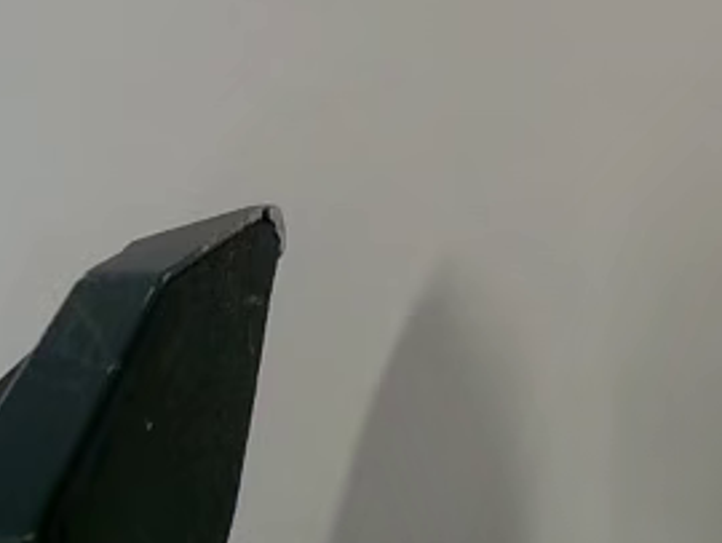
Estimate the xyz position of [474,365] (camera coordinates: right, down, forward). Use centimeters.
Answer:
(1.3, 1.1, 12.4)

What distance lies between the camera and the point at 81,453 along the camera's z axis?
66mm

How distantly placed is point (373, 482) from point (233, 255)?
0.04m

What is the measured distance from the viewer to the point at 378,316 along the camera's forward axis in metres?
0.14

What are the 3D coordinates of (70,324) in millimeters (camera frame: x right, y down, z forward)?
(-19, 3, 75)

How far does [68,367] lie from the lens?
7.2cm

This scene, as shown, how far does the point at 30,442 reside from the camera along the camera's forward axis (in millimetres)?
67

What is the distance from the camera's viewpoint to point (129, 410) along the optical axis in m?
0.07

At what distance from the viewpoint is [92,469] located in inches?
2.63

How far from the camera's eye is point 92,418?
0.07m

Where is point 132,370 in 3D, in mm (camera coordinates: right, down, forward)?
(-14, 6, 72)

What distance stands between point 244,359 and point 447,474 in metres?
0.03

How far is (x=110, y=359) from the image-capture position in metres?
0.07

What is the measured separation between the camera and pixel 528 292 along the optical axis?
127 mm

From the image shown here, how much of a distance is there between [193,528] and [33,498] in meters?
0.02
